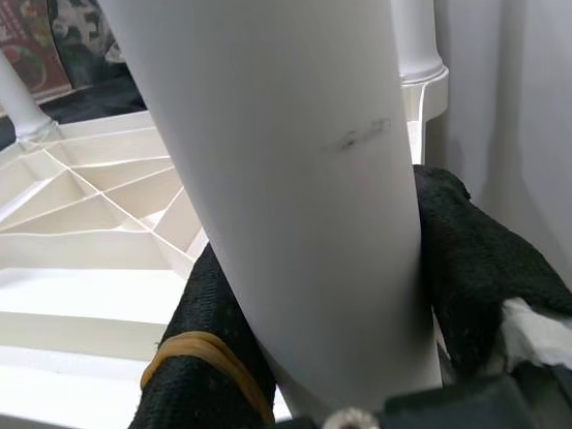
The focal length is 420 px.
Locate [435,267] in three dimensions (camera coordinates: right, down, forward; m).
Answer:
(0.023, 0.008, 0.063)

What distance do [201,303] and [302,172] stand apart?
0.090ft

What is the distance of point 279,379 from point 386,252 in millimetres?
30

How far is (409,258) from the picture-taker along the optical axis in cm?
6.6

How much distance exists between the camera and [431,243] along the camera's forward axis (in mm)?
66

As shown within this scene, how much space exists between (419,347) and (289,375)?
2.4cm

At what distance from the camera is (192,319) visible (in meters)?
0.064

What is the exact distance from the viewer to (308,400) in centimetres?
7.3

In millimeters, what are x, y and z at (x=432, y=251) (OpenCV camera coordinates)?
(23, 6, 66)

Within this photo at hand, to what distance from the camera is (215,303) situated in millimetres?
66

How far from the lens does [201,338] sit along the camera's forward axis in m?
0.061

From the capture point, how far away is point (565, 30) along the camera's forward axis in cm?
28.2

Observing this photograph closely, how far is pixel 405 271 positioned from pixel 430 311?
1.5 centimetres

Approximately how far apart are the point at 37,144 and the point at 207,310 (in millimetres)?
506

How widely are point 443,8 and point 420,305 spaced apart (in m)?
0.414

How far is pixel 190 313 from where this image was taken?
6.5cm

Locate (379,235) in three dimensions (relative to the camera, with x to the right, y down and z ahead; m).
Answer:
(0.013, 0.003, 0.060)

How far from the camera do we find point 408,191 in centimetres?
6.3
